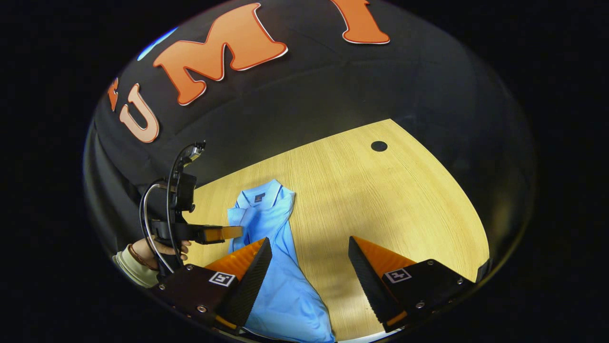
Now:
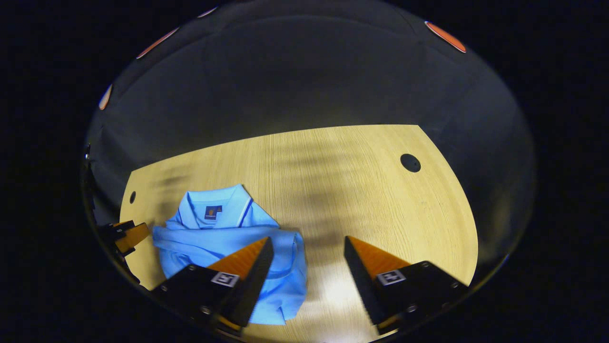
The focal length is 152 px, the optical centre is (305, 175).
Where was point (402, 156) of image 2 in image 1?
[373, 143]
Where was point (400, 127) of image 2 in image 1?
[374, 124]
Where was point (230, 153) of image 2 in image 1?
[265, 165]
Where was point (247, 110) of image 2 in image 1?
[269, 138]
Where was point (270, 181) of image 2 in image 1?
[290, 175]
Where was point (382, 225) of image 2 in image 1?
[356, 186]
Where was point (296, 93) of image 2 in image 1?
[292, 123]
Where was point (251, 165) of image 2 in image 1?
[278, 169]
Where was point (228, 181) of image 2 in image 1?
[266, 180]
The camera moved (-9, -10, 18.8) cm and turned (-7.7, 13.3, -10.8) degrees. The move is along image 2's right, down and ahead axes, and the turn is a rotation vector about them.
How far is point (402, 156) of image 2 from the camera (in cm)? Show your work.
Same point in image 1: (373, 143)
Lens distortion: too large to triangulate
Depth ≈ 30.9 cm
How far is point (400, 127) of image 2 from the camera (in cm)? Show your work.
Same point in image 1: (374, 124)
Lens distortion: too large to triangulate
Depth ≈ 37.5 cm
